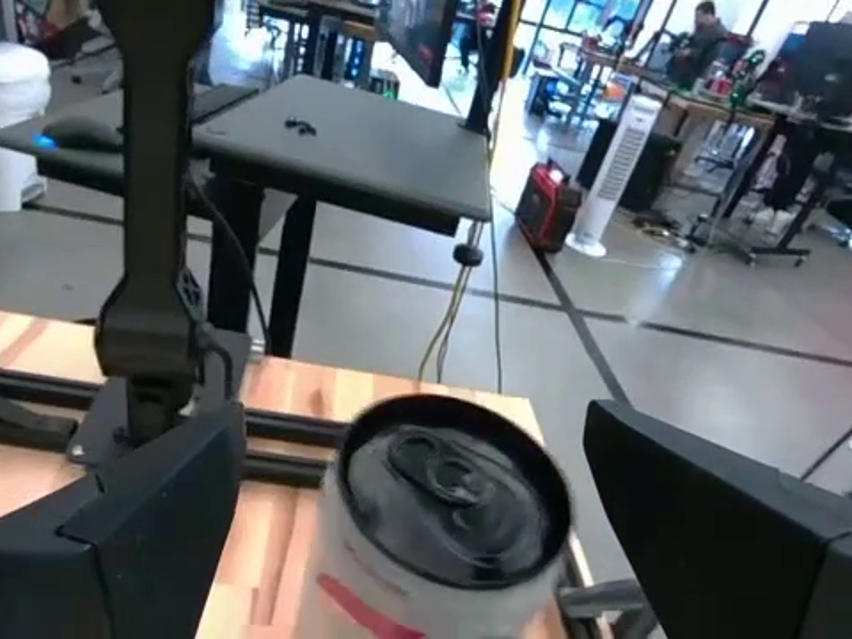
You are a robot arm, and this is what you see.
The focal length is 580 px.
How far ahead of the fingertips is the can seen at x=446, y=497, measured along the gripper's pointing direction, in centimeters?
Approx. 0.6 centimeters.
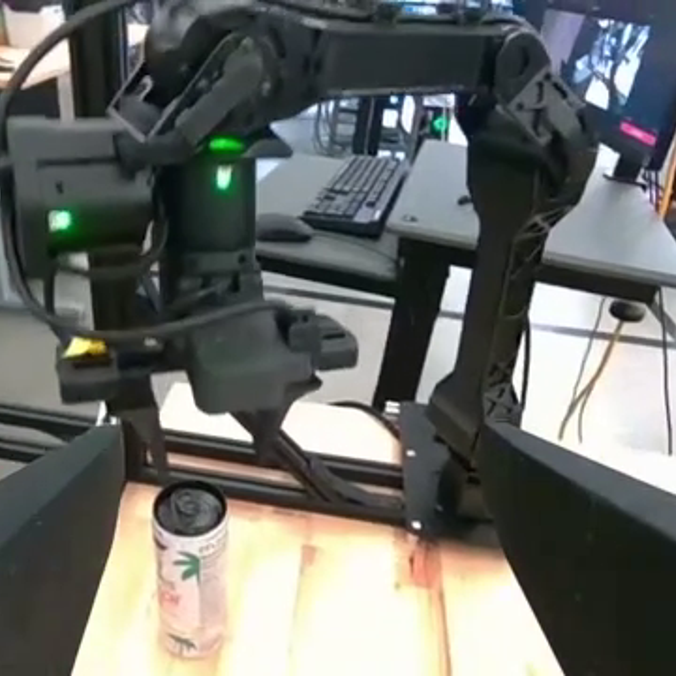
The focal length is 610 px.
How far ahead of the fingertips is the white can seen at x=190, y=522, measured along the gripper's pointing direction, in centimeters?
Approx. 26.8 centimeters.
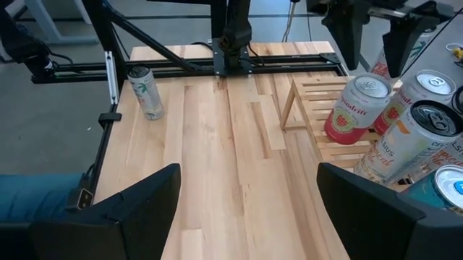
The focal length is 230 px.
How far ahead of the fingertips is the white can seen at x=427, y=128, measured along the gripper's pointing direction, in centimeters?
Approx. 14.4 centimeters.
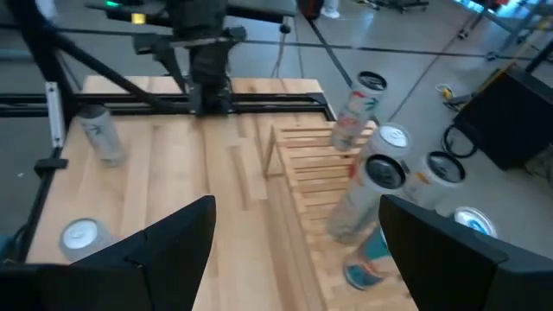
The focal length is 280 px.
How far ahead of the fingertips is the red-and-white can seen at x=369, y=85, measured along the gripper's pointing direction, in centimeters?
Approx. 39.4 centimeters.
